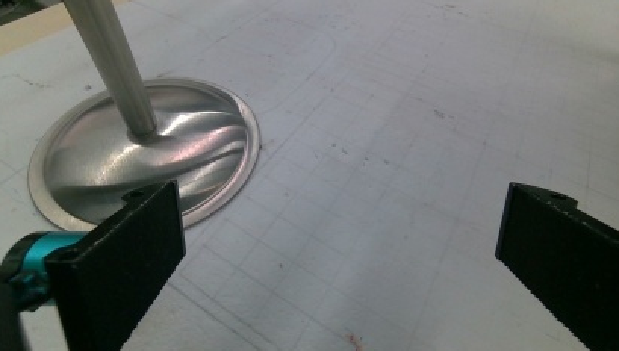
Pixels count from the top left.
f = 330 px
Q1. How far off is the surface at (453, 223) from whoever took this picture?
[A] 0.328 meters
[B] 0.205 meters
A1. [B]

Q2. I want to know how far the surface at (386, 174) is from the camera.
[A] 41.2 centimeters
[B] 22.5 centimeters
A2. [B]

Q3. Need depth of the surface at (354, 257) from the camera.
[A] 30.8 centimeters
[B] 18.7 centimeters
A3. [B]

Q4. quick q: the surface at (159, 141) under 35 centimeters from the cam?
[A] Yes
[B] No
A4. [A]

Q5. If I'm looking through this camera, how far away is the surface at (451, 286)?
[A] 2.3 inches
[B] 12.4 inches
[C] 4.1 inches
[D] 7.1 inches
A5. [D]

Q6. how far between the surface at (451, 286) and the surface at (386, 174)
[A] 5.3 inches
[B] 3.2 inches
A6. [B]

